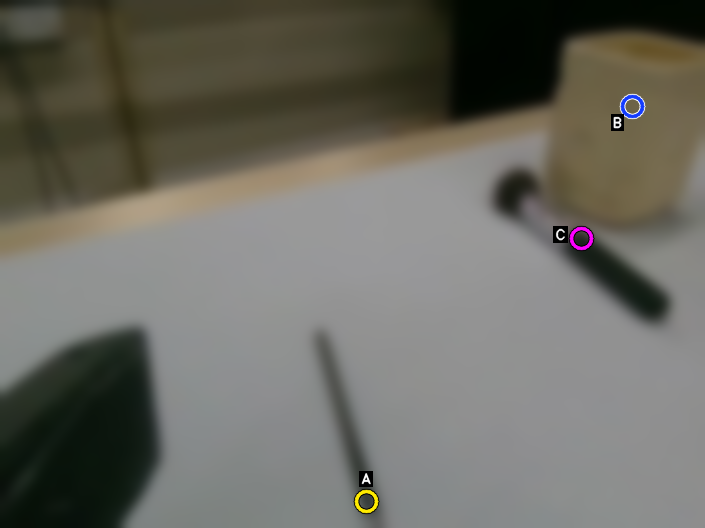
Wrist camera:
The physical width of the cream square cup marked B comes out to 9.5 cm.
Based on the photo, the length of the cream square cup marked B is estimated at 13.7 cm.
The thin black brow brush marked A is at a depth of 22.7 cm.
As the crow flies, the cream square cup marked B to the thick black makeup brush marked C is 8.5 cm.
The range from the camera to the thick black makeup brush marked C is 36.9 cm.
